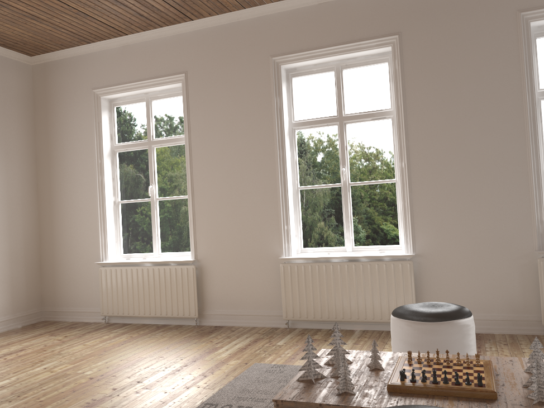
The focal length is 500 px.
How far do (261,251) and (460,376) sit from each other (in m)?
2.86

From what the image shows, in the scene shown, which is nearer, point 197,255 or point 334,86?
point 334,86

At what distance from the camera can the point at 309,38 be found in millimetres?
4651

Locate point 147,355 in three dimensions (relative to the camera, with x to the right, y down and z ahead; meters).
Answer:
(-1.01, 1.23, 4.04)

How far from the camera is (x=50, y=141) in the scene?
5.81 metres

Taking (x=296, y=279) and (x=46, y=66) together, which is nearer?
(x=296, y=279)

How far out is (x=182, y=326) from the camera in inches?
200

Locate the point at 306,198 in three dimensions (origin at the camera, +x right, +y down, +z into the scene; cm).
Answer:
(34, -6, 488)

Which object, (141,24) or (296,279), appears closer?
(296,279)

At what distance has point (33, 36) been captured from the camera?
5.19 metres

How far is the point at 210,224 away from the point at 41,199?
7.45 feet

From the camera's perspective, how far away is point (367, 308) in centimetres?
437

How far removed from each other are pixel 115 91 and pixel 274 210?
2.31 metres

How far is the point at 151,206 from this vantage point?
217 inches

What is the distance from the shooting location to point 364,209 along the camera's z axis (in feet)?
15.3

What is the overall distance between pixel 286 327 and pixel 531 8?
3.45 metres

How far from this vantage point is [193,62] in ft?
16.7

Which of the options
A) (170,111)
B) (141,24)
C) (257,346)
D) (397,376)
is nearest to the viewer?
(397,376)

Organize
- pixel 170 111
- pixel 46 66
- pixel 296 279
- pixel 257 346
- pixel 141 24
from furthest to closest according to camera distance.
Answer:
pixel 46 66
pixel 170 111
pixel 141 24
pixel 296 279
pixel 257 346

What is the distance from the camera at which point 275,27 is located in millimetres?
4777

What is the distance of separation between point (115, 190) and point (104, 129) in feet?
2.29

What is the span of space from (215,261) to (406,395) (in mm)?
3185

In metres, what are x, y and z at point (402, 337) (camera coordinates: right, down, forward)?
(0.81, 0.82, 3.05)
